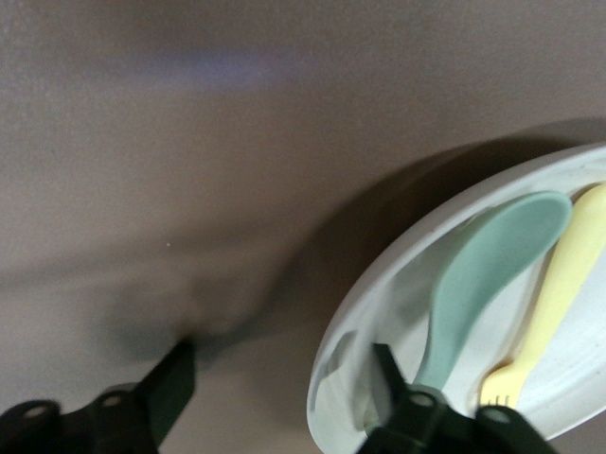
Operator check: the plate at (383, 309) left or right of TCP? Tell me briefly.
Horizontally, the plate at (383, 309) is offset from the gripper to the right.

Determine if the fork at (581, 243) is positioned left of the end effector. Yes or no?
No

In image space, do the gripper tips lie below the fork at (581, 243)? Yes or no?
Yes.

